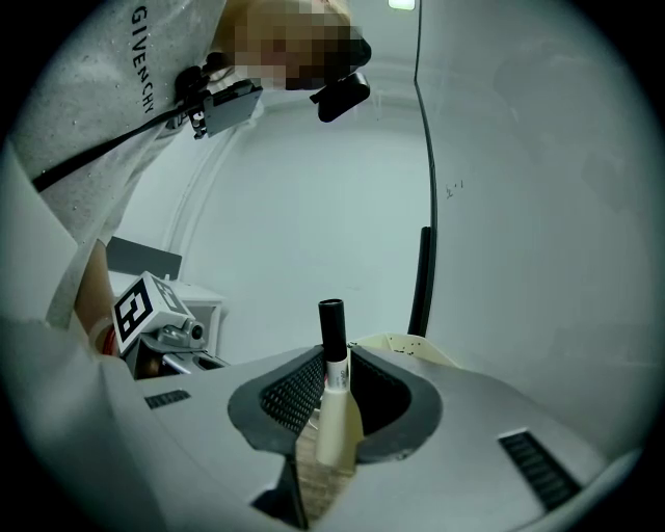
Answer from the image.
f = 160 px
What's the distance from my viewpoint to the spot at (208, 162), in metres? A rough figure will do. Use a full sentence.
Relative to the camera, the spot at (208, 162) sits at a depth of 1.51 m.
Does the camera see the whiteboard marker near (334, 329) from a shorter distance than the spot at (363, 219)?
Yes
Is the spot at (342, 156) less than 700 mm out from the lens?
No
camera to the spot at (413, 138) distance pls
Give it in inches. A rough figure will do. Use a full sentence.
The distance from the camera to the spot at (413, 138) is 58 in.
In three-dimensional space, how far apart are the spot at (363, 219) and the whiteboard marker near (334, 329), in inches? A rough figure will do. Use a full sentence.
distance from the spot at (363, 219) to the whiteboard marker near (334, 329) is roughly 54 in
